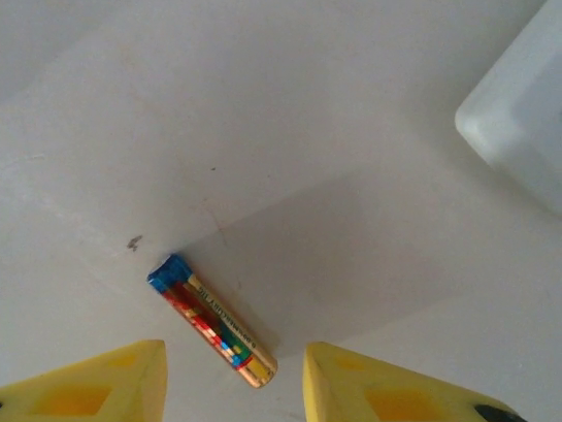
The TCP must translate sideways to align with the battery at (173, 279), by 1.5 centimetres to the left.
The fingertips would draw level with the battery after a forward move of 1.2 centimetres.
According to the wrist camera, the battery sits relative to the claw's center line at 1.4 centimetres up.
